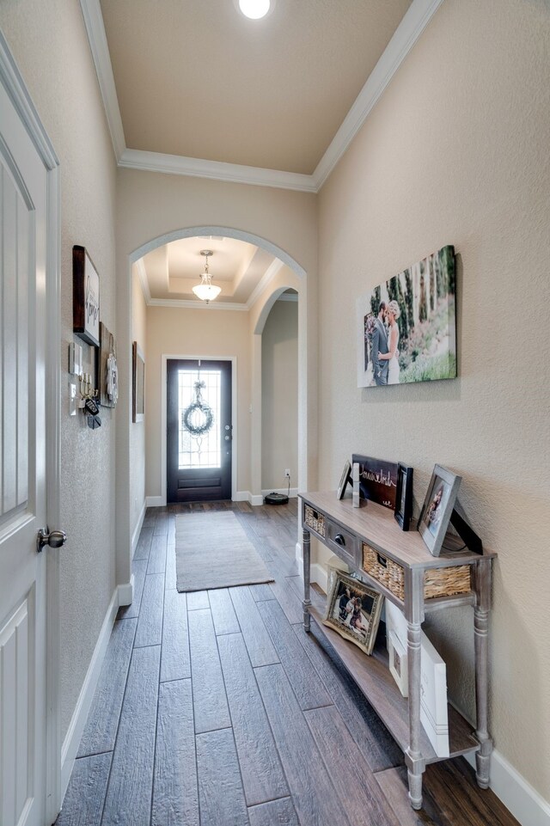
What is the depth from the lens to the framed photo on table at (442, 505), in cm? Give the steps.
Opposite edges: (454, 472), (431, 554)
Real size parallel to the image plane ≈ 30.6 cm
Size in pixels = √((454 - 431)² + (554 - 472)²) = 85 px
Focal length ≈ 390 px
Depth = focal length · real size / size in pixels = 390 · 30.6 / 85 = 140.4 cm
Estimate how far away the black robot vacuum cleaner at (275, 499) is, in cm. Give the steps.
Opposite edges: (264, 498), (288, 500)
Real size parallel to the image plane ≈ 35.2 cm
Size in pixels = √((288 - 264)² + (500 - 498)²) = 24 px
Depth = focal length · real size / size in pixels = 390 · 35.2 / 24 = 572.0 cm
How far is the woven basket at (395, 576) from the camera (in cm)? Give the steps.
Opposite edges: (362, 567), (471, 588)
Real size parallel to the image plane ≈ 38.2 cm
Size in pixels = √((471 - 362)² + (588 - 567)²) = 111 px
Depth = focal length · real size / size in pixels = 390 · 38.2 / 111 = 134.2 cm
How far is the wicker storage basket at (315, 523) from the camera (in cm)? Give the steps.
Opposite edges: (304, 504), (324, 537)
Real size parallel to the image plane ≈ 21.2 cm
Size in pixels = √((324 - 304)² + (537 - 504)²) = 39 px
Depth = focal length · real size / size in pixels = 390 · 21.2 / 39 = 212.0 cm
